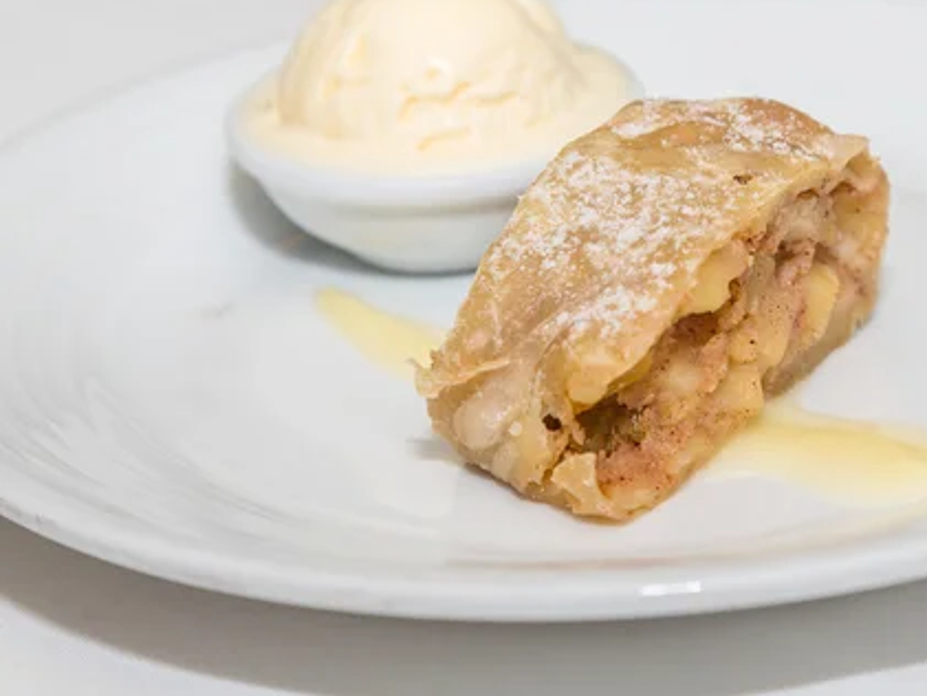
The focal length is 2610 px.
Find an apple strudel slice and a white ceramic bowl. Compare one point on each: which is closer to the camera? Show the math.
Apple strudel slice: pixel (657, 298), depth ≈ 45.8 cm
White ceramic bowl: pixel (388, 203), depth ≈ 54.3 cm
Depths: 45.8 < 54.3
Closer: apple strudel slice
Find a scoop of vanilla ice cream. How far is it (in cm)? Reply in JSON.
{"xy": [439, 73], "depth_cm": 54.6}
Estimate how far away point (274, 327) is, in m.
0.538
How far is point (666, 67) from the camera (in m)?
0.626
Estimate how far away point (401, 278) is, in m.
0.564
